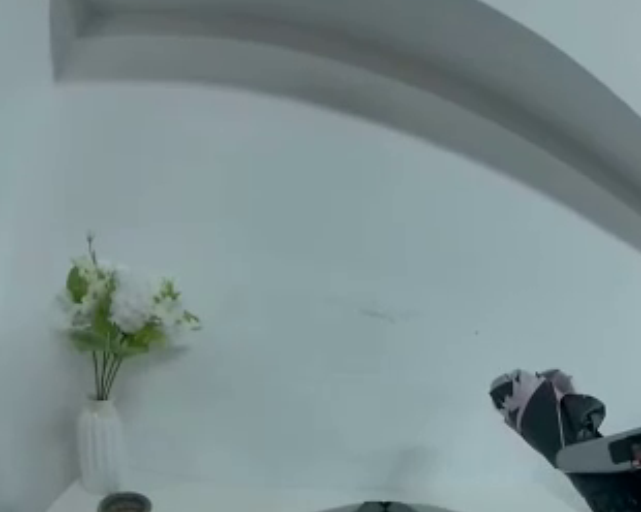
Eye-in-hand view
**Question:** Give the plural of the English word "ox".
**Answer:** Oxen

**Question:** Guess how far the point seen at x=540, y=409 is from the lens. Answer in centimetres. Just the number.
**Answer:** 24.9

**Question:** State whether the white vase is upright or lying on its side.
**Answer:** Upright

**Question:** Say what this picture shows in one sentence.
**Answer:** A ribbed white vase of white flowers and green leaves stands against a pale wall, with a dark and pinkish object beside a grey gripper-like part at the right.

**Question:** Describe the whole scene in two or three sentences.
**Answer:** A pale wall fills most of the view, with a curved grey band sweeping across the top. At the lower left, a white vase holds white flowers with green leaves, near a small dark round object at the bottom edge. At the lower right, a dark and pinkish folded-looking object is next to a grey and black part that is probably the gripper.

